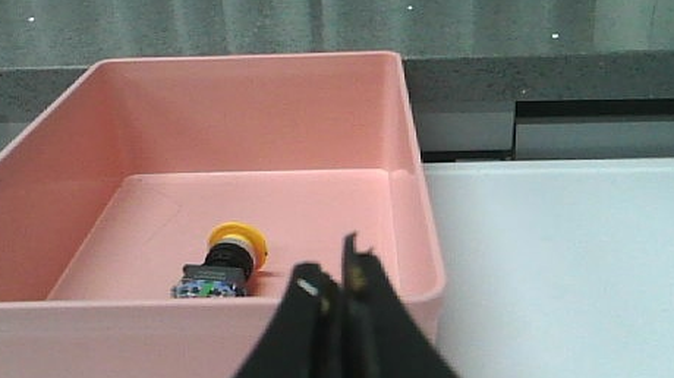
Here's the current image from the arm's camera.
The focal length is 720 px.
**My fingers need to get to the salmon-pink rectangular plastic bin at pixel column 153, row 346. Left or right, up or down, forward or back, by how much each?**
2.9 inches left; 4.6 inches down; 5.6 inches forward.

